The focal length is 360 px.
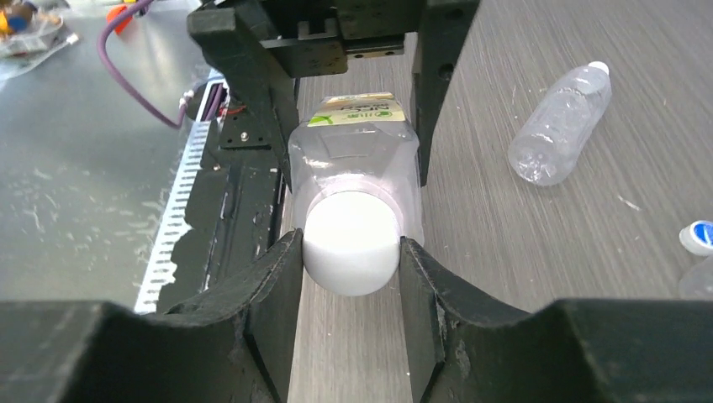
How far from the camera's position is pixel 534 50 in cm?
52.7

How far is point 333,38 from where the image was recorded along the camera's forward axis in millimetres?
196

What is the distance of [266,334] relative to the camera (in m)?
0.089

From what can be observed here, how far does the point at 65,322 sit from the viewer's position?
33 mm

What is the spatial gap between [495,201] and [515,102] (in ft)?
0.530

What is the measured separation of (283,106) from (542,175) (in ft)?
0.928

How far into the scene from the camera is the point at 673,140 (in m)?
0.420

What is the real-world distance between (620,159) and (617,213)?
76mm

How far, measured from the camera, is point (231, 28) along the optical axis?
15.1 centimetres

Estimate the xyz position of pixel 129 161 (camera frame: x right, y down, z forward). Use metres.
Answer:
(-0.294, -0.053, 0.464)

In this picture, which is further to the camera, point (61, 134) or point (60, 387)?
point (61, 134)

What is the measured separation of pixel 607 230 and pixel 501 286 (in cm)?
13.0

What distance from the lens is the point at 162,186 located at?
0.437m

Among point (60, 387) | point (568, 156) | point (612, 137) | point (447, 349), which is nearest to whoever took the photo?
point (60, 387)

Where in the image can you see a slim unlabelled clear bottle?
[559, 126]

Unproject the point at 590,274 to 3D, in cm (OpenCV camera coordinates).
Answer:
(22.1, 6.9, 34.3)

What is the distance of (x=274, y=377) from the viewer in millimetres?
98

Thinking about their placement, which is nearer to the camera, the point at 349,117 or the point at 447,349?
the point at 447,349
